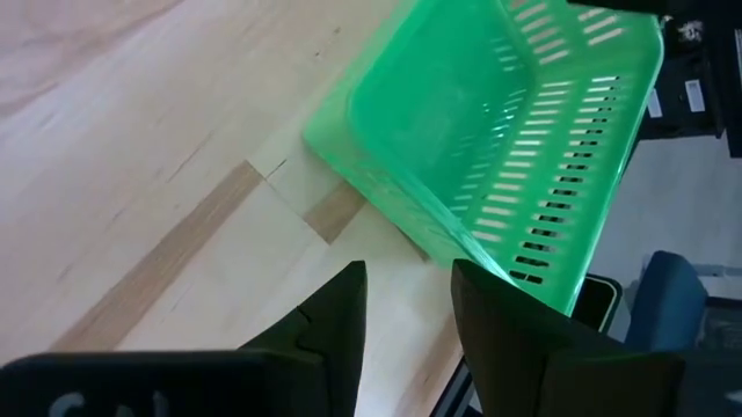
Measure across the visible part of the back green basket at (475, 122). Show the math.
Actual size ≈ 12.3 cm
Opposite edges: (349, 69), (622, 170)
Size in pixels = √((622 − 349)² + (170 − 69)²) = 291 px
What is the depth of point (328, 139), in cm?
12.6
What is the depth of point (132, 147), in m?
0.105
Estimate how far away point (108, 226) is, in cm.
10.2
